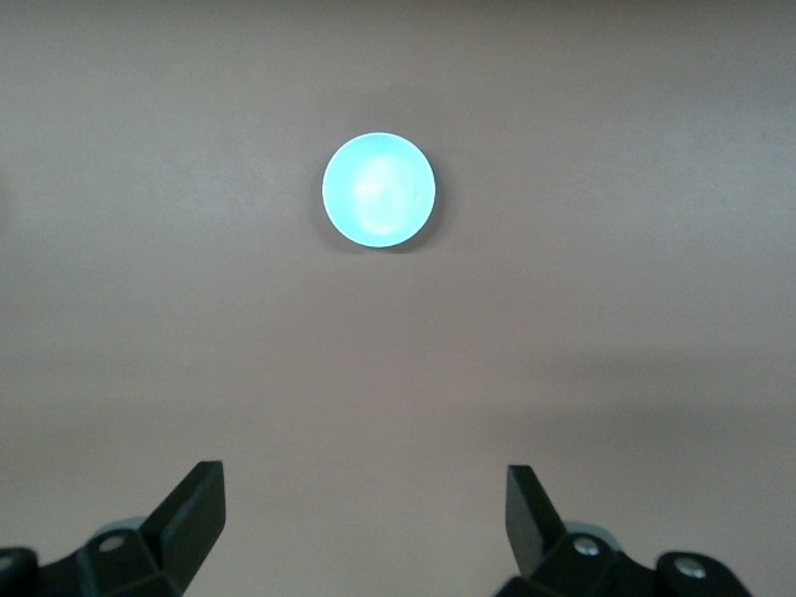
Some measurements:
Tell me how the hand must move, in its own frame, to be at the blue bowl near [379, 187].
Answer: 9 mm to the left, 143 mm up and 401 mm forward
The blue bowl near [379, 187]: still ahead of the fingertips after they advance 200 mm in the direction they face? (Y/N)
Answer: Y
